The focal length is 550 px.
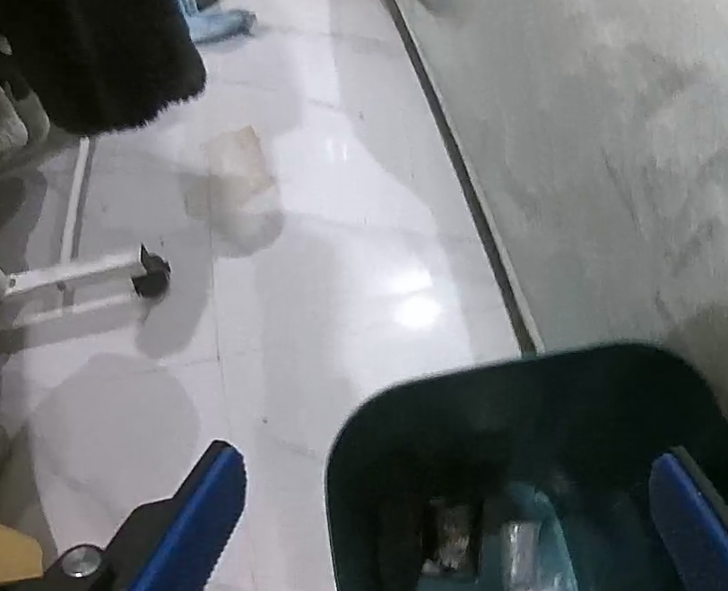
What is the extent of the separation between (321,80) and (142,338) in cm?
48.9

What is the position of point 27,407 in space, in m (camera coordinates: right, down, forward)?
(-0.407, 0.130, 0.560)

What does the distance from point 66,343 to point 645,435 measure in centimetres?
61.9

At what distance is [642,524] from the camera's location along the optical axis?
0.40 metres

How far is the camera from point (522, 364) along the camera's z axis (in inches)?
10.88

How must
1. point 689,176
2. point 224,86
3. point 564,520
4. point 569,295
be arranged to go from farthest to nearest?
point 224,86
point 564,520
point 569,295
point 689,176

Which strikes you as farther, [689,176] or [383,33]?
[383,33]

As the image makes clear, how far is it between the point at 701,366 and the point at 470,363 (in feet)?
1.08

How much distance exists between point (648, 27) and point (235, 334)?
502 millimetres

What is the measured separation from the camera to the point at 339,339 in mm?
602

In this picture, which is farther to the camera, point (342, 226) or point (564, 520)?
point (342, 226)

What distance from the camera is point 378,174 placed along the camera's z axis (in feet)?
2.38

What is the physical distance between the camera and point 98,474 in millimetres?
524

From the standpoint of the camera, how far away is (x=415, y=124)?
77.7 cm

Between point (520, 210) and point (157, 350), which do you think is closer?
point (520, 210)

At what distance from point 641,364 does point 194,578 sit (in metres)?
0.28

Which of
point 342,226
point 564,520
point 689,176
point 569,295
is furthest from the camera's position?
point 342,226

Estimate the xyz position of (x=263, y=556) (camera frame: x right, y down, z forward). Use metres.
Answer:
(-0.105, 0.251, 0.487)

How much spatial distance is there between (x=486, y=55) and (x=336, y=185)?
0.28 meters

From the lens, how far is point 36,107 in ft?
1.98

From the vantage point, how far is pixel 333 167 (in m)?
0.73

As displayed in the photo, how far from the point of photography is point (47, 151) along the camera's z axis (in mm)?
766

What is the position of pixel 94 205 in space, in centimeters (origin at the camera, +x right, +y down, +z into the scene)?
(-38.6, -12.6, 71.1)
